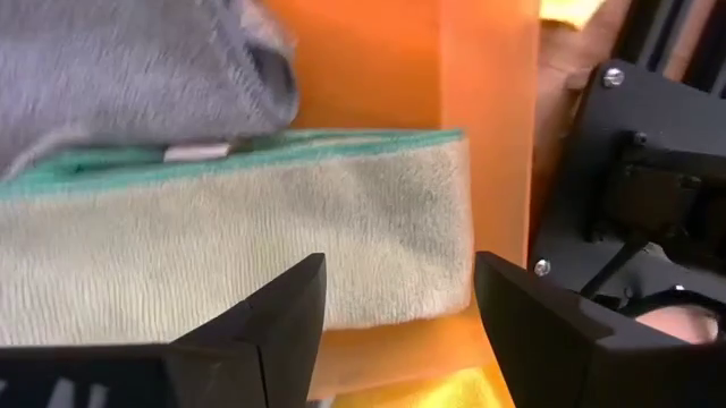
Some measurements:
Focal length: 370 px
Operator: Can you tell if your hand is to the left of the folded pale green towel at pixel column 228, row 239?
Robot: No
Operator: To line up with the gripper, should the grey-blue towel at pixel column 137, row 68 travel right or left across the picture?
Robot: right
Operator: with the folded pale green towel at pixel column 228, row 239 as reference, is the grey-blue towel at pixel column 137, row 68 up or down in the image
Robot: up
